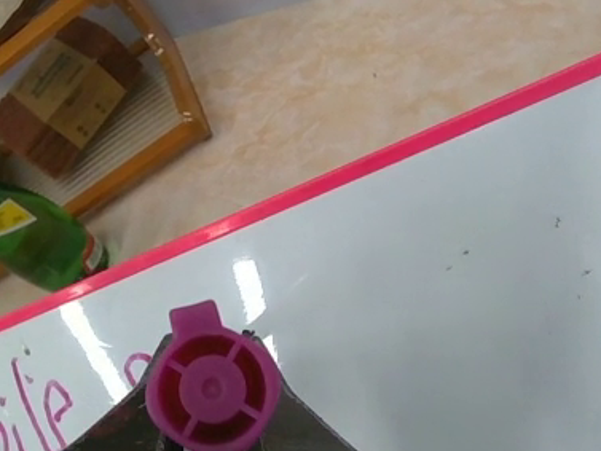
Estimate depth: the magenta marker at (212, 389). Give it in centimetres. 7.6 centimetres.
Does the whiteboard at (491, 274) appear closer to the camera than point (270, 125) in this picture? Yes.
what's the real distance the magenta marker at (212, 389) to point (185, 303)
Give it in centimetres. 15.0 centimetres.
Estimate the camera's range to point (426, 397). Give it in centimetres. 20.4 centimetres.
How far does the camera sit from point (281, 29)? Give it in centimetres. 61.4 centimetres.
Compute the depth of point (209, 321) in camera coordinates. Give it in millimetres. 79 millimetres.
